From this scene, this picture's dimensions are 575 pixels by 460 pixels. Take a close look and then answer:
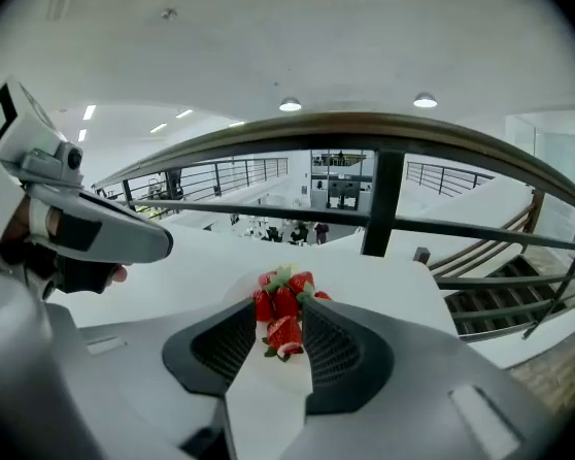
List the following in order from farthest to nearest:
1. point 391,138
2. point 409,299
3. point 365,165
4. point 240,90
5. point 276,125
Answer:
point 365,165 > point 240,90 > point 276,125 > point 391,138 > point 409,299

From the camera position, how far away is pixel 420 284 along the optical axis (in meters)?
0.197

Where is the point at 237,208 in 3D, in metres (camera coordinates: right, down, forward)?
(-0.163, -0.068, 0.487)

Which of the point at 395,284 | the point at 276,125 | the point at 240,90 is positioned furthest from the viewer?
the point at 240,90

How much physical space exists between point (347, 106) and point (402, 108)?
2.230 m

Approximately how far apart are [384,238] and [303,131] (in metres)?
0.316

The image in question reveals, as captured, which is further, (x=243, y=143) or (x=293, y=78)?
(x=293, y=78)

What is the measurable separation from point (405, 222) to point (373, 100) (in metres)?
6.736

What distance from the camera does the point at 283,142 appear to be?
332mm

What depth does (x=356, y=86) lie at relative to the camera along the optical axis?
3523mm

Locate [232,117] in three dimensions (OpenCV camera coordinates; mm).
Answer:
(-1515, -3121, 3545)

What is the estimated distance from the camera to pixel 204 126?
5.130m

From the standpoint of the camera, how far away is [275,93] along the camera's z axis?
3.959 metres

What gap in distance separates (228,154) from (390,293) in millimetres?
485

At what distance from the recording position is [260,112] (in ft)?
14.401

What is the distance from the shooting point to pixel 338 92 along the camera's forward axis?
156.87 inches

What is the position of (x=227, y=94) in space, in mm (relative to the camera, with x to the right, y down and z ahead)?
(-1478, -3352, 2907)

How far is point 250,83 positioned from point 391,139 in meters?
5.018

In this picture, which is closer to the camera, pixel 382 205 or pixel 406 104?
pixel 382 205

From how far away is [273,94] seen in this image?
3993 millimetres

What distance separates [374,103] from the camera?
14.508 feet

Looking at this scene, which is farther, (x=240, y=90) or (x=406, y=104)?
(x=406, y=104)

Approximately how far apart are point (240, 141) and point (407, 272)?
1.520 feet
